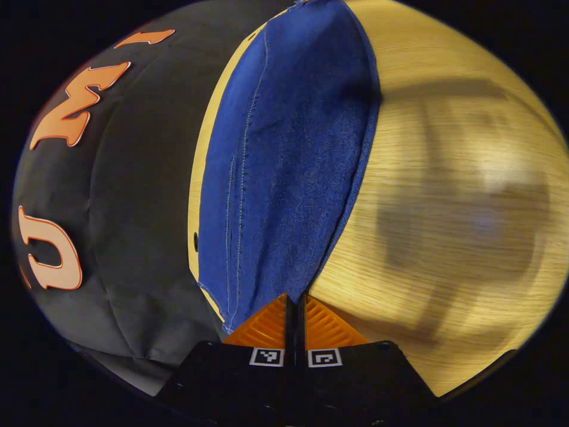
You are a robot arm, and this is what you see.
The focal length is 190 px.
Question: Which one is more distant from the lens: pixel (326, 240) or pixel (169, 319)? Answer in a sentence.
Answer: I think pixel (169, 319).

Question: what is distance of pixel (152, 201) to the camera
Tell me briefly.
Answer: Depth: 48.2 cm.

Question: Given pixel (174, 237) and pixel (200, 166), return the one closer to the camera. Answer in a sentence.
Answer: It's pixel (200, 166).

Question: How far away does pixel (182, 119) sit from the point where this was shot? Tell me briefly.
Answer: Somewhere near 49.0 cm.

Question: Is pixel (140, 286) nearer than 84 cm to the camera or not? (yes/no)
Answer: yes

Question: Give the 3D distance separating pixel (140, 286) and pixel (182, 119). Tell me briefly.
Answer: Close to 64.4 cm.

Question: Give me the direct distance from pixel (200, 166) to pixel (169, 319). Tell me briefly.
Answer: Somewhere around 61.3 cm.

